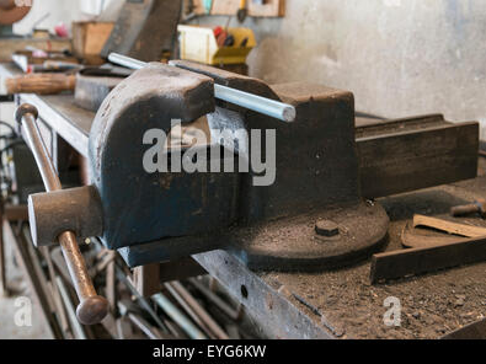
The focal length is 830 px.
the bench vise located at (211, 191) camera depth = 103.1 cm
